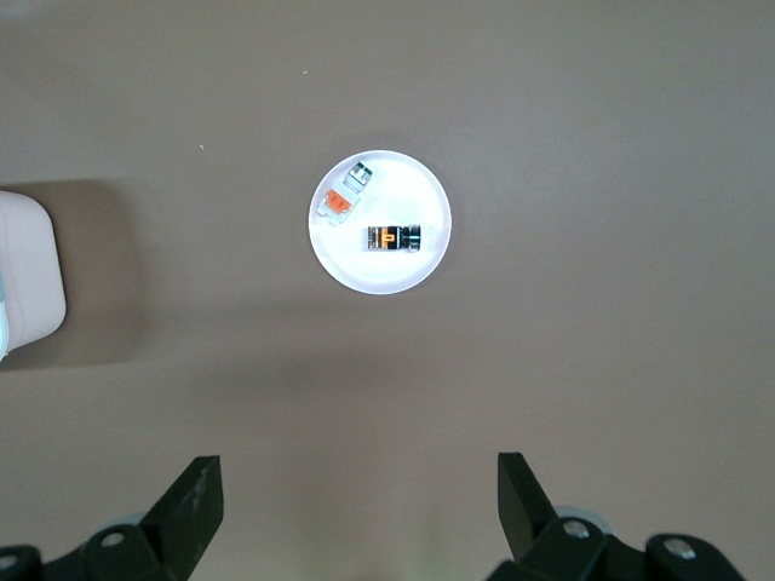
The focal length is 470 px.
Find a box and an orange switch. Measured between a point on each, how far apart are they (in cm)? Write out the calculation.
Box: pixel (27, 279), depth ≈ 56.6 cm
Orange switch: pixel (394, 237), depth ≈ 61.4 cm
Offset in the image plane ≈ 45.1 cm
Depth offset = 61.4 - 56.6 = 4.8 cm
Straight-line distance = √(offset in the image plane² + depth offset²) = √(45.1² + 4.8²) = 45.4 cm
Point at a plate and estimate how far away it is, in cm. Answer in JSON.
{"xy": [365, 272], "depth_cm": 62.7}
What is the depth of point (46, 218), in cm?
62.1
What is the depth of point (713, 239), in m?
0.604
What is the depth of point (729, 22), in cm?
56.7
